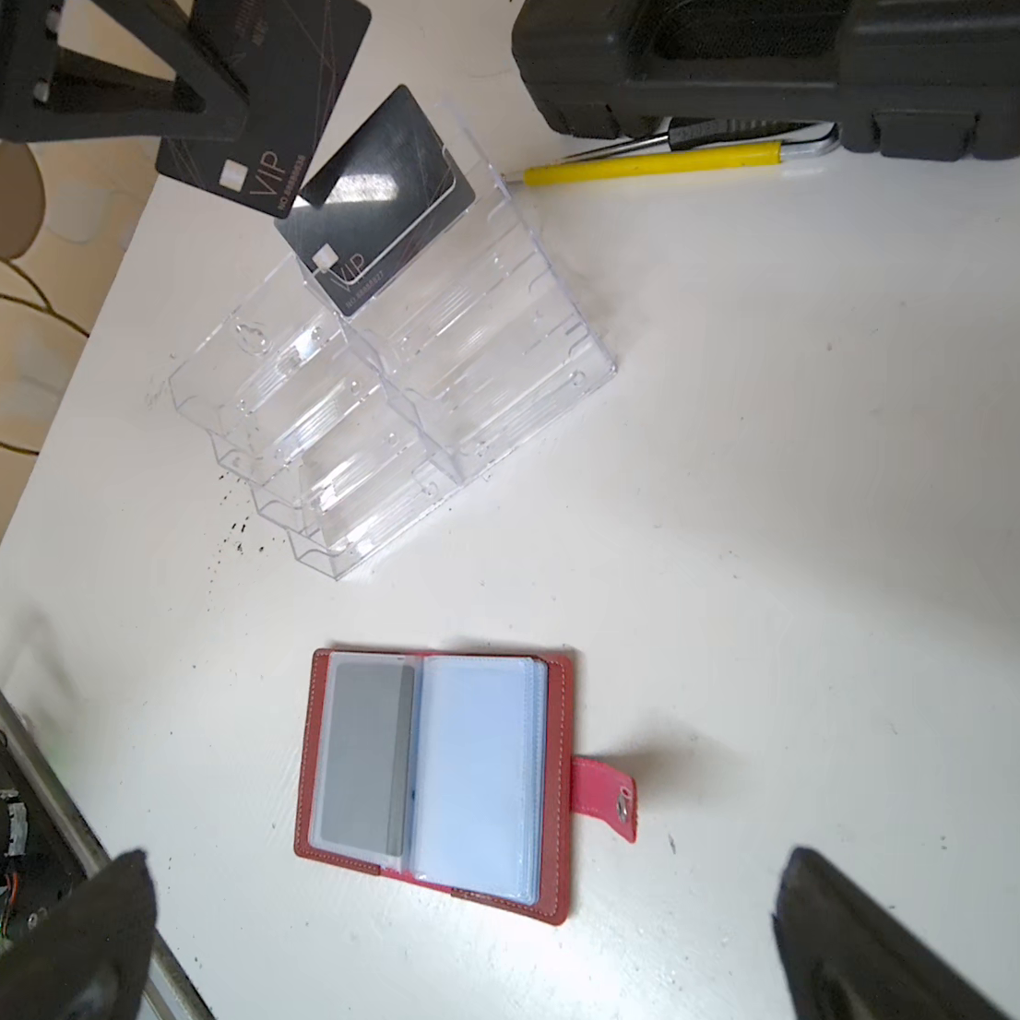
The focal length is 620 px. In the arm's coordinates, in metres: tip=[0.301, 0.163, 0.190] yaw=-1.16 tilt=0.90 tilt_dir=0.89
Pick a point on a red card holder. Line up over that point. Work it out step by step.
Red card holder: pixel (586, 787)
Spot straight below the gripper: (688, 811)
Gap right in the picture ≈ -0.040 m
Gap up in the picture ≈ 0.008 m
Picture right, in the arm's axes = (cos(yaw), sin(yaw)) = (cos(-1.16), sin(-1.16)) = (0.399, -0.917)
Picture up, in the arm's axes = (-sin(yaw), cos(yaw)) = (0.917, 0.399)
Move = gap right · picture right + gap up · picture up = -0.040 · (0.399, -0.917) + 0.008 · (0.917, 0.399) = (-0.009, 0.040) m
Target = tip + move = (0.301, 0.163) + (-0.009, 0.040) = (0.292, 0.203) m
Length of the move = √((-0.009)² + 0.040²) = 0.041 m
Lined up already (within 0.02 m)? 0.041 ≥ 0.02, so no
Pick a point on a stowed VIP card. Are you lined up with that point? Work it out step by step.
Stowed VIP card: pixel (389, 191)
Spot straight below the gripper: (688, 811)
Gap right in the picture ≈ -0.085 m
Gap up in the picture ≈ 0.242 m
Picture right, in the arm's axes = (cos(yaw), sin(yaw)) = (cos(-1.16), sin(-1.16)) = (0.399, -0.917)
Picture up, in the arm's axes = (-sin(yaw), cos(yaw)) = (0.917, 0.399)
Move = gap right · picture right + gap up · picture up = -0.085 · (0.399, -0.917) + 0.242 · (0.917, 0.399) = (0.188, 0.175) m
Target = tip + move = (0.301, 0.163) + (0.188, 0.175) = (0.489, 0.338) m
Length of the move = √(0.188² + 0.175²) = 0.257 m
Lined up (within 0.02 m)? 0.257 ≥ 0.02, so no
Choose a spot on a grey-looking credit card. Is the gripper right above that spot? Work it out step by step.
Grey-looking credit card: pixel (371, 686)
Spot straight below the gripper: (688, 811)
Gap right in the picture ≈ -0.154 m
Gap up in the picture ≈ 0.051 m
Picture right, in the arm's axes = (cos(yaw), sin(yaw)) = (cos(-1.16), sin(-1.16)) = (0.399, -0.917)
Picture up, in the arm's axes = (-sin(yaw), cos(yaw)) = (0.917, 0.399)
Move = gap right · picture right + gap up · picture up = -0.154 · (0.399, -0.917) + 0.051 · (0.917, 0.399) = (-0.015, 0.162) m
Target = tip + move = (0.301, 0.163) + (-0.015, 0.162) = (0.286, 0.325) m
Length of the move = √((-0.015)² + 0.162²) = 0.163 m
Lined up (within 0.02 m)? 0.163 ≥ 0.02, so no
